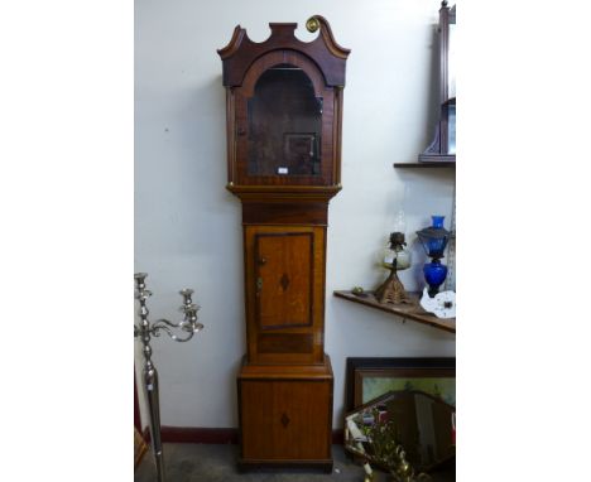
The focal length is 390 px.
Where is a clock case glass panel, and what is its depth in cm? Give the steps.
Position in the image: (286, 124)
Edge pixels: (283, 51), (287, 186)
Apparent size = √((287 - 283)² + (186 - 51)²) = 135 px
True size ≈ 62.8 cm
Depth = focal length · true size / apparent size = 390 · 62.8 / 135 = 181.4 cm
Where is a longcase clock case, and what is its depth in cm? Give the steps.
Position in the image: (283, 231)
Edge pixels: (283, 27), (287, 462)
Apparent size = √((287 - 283)² + (462 - 27)²) = 435 px
True size ≈ 213.8 cm
Depth = focal length · true size / apparent size = 390 · 213.8 / 435 = 191.7 cm
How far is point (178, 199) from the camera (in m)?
2.116
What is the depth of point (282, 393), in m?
1.997
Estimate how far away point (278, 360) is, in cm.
203.0
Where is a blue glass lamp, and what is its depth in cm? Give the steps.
Position in the image: (435, 252)
Edge pixels: (432, 297), (435, 216)
Apparent size = √((435 - 432)² + (297 - 216)²) = 81 px
True size ≈ 41.3 cm
Depth = focal length · true size / apparent size = 390 · 41.3 / 81 = 198.9 cm
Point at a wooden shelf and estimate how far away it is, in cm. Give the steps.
Position in the image: (402, 309)
Edge pixels: (335, 292), (455, 324)
Apparent size = √((455 - 335)² + (324 - 292)²) = 124 px
True size ≈ 61.4 cm
Depth = focal length · true size / apparent size = 390 · 61.4 / 124 = 193.1 cm
